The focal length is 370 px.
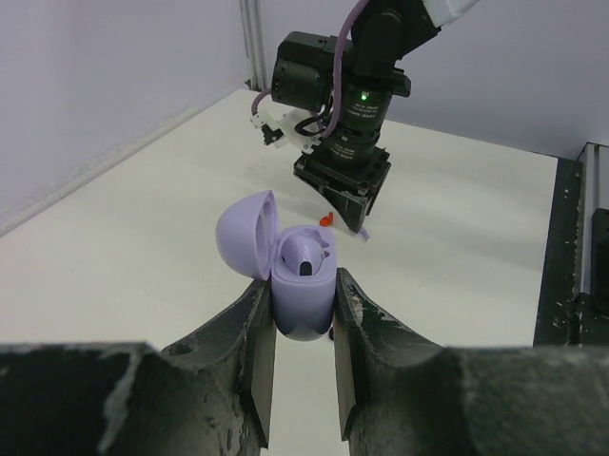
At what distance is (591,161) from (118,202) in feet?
2.621

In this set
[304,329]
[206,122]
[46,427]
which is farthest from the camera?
[206,122]

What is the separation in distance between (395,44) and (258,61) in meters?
0.667

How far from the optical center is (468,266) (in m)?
0.476

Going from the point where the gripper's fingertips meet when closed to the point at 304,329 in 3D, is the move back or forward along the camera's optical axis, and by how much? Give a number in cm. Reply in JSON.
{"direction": "back", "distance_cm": 3.6}

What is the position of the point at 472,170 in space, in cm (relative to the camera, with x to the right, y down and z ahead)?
(27.5, -9.6, 62.8)

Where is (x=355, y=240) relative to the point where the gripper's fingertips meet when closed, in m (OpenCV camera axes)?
(0.065, 0.000, 0.366)

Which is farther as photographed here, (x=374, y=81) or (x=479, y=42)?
(x=479, y=42)

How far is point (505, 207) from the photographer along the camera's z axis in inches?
21.95

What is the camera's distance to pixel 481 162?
2.113ft

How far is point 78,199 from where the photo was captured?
0.600 metres

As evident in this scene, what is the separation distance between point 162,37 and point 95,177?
0.937 feet

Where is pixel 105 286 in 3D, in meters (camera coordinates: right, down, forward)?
(-0.261, 0.075, 0.468)

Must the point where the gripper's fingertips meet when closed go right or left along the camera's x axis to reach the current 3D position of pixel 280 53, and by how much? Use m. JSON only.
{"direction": "left", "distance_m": 0.027}

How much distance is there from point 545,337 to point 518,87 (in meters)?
0.485

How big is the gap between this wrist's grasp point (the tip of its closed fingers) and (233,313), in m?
0.054

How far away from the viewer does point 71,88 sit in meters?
0.570

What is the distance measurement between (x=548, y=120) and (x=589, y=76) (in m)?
0.091

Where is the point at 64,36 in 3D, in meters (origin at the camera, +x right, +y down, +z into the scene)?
(-0.361, -0.280, 0.538)

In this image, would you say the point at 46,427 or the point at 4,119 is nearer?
the point at 46,427

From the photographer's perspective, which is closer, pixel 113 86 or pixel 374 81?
pixel 374 81

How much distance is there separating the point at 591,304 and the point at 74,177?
768mm

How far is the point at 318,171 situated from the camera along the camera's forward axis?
17.55 inches

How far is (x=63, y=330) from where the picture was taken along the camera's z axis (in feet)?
1.386

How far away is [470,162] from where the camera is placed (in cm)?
64.5

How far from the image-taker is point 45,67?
52.9 centimetres

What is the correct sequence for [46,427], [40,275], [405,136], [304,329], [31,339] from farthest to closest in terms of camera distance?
1. [405,136]
2. [40,275]
3. [31,339]
4. [304,329]
5. [46,427]
